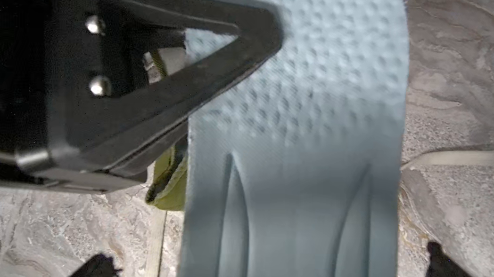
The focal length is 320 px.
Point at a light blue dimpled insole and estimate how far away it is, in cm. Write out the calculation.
Pixel: (290, 214)
Endpoints: (189, 124), (402, 133)
Apparent size = sqrt((402 - 189)^2 + (133 - 124)^2) = 213 px
Real size: about 7.7 cm
Depth = focal length * real size / apparent size = 320 * 7.7 / 213 = 11.6 cm
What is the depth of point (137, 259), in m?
0.323
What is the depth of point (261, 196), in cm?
11.2
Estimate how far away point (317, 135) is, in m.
0.112
